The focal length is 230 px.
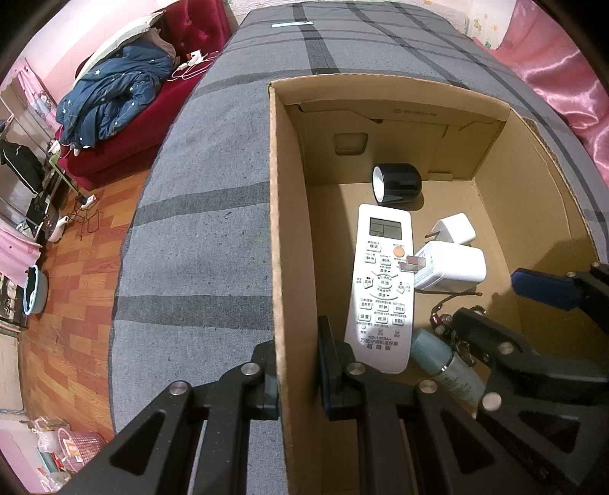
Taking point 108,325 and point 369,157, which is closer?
point 369,157

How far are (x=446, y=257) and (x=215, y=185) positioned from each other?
0.229 metres

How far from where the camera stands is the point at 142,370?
0.167 meters

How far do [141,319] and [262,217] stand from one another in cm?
15.7

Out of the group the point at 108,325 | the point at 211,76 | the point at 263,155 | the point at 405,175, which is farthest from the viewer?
the point at 108,325

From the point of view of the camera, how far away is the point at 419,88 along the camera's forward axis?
120 millimetres

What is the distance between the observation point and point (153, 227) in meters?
0.225

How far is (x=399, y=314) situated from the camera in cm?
14.9

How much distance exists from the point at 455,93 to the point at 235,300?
0.249m

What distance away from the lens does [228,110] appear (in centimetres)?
29.4

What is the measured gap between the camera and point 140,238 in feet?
0.733

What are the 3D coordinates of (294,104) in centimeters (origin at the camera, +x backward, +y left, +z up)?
(-13.7, 0.4, 11.1)

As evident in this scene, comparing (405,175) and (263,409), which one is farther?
(405,175)

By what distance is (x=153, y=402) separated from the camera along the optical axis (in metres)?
0.054

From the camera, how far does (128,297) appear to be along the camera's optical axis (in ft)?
0.645

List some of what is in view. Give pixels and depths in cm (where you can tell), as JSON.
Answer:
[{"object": "blue jacket", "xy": [114, 95]}, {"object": "grey striped bedcover", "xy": [198, 229], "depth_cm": 21.5}]

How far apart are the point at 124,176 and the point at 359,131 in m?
1.594

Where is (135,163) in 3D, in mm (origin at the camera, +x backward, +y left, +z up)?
(-1046, 979, 597)
